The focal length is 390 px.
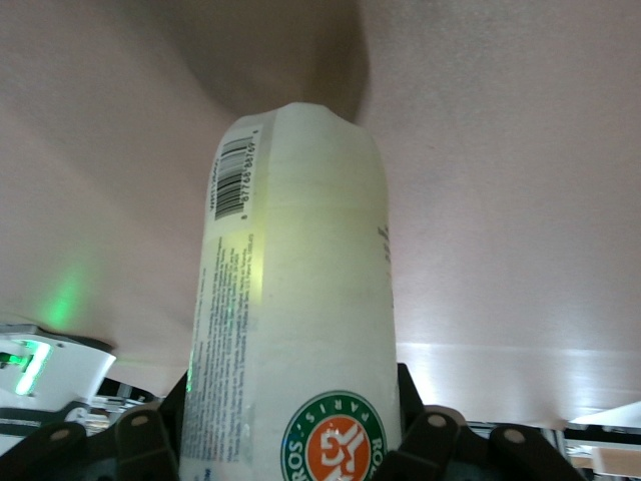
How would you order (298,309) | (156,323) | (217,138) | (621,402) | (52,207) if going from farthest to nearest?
(621,402)
(156,323)
(52,207)
(217,138)
(298,309)

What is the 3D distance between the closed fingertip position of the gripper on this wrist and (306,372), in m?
0.063

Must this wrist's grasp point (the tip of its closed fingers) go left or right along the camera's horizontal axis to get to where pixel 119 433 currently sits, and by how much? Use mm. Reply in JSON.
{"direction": "left", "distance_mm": 46}

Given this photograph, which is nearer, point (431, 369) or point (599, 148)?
point (599, 148)

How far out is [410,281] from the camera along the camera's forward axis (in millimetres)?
345

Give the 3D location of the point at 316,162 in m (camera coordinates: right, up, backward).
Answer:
(-0.002, 0.027, -0.128)

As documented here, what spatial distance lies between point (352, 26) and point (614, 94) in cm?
11.8

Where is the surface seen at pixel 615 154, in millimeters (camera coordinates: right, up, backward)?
(149, 46, -196)

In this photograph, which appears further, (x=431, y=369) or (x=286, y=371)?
(x=431, y=369)

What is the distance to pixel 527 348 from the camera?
0.486m

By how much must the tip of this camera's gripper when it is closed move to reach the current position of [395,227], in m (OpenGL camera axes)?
(0.060, 0.074, -0.108)

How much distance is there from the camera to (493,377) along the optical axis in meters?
0.633

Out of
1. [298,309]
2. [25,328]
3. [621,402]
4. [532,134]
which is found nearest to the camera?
[298,309]

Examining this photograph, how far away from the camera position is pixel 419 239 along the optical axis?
0.928 feet

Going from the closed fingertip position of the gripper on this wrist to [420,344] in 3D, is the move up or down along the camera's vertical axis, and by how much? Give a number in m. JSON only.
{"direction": "down", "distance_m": 0.067}

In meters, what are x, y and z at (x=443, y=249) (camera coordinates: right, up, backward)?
(0.090, -0.003, -0.292)

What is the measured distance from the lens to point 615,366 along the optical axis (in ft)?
1.739

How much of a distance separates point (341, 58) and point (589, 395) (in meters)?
0.804

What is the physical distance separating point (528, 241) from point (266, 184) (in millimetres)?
221

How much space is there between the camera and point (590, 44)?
0.149 metres

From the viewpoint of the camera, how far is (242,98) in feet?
0.609

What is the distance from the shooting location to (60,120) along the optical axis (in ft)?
0.683

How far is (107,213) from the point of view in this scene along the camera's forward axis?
288 millimetres

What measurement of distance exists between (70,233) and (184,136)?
0.181 metres

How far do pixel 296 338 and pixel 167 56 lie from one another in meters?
0.138

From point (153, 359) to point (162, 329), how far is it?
0.232 meters

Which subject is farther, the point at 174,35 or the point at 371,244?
the point at 174,35
